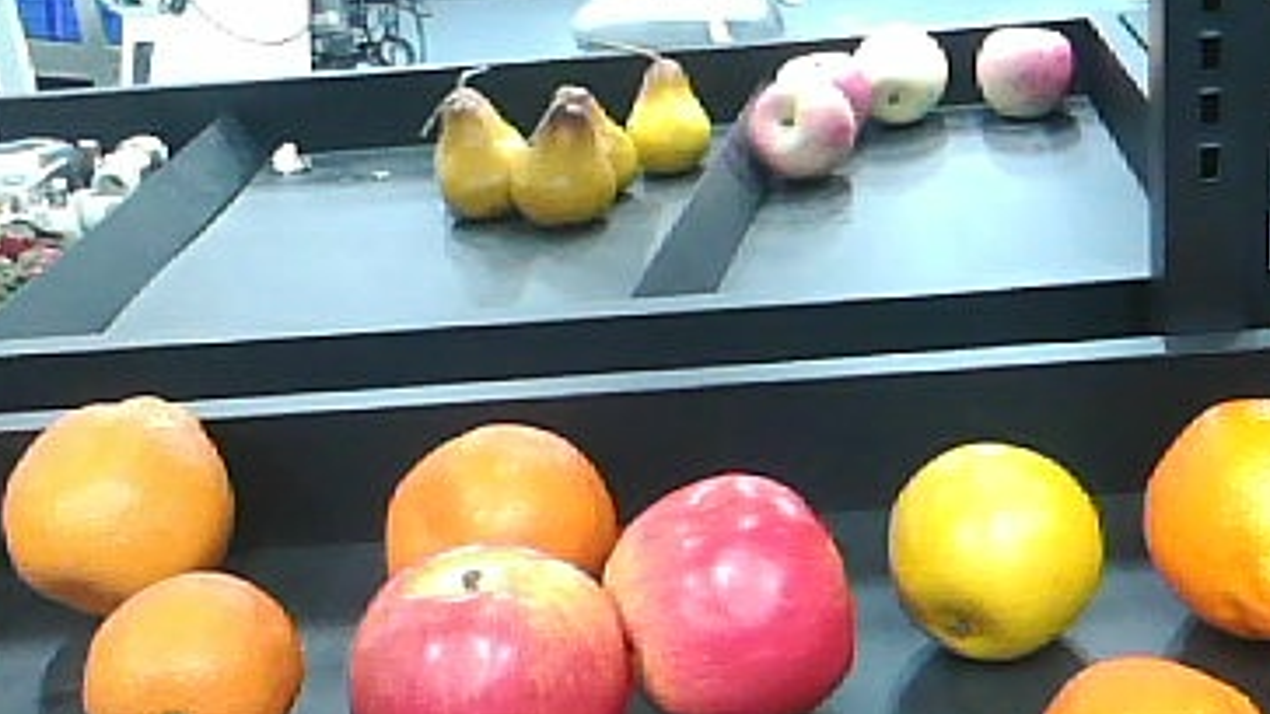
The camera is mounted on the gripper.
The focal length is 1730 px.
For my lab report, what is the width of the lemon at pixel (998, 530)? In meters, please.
Side to side, the width of the lemon at pixel (998, 530) is about 0.082 meters.

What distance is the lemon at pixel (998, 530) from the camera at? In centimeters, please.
Relative to the camera, the lemon at pixel (998, 530) sits at a depth of 64.4 centimeters.

